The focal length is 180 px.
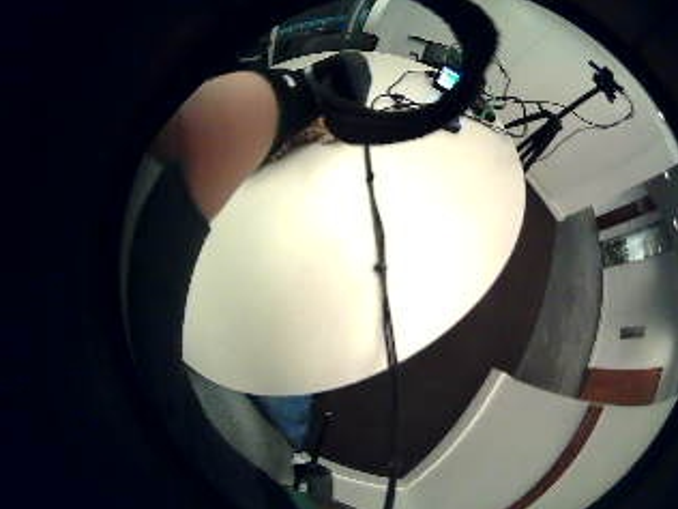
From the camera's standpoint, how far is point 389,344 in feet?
0.546

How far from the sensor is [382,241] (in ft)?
0.642

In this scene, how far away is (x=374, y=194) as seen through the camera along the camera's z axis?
0.217 m

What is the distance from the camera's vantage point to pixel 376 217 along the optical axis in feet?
0.675
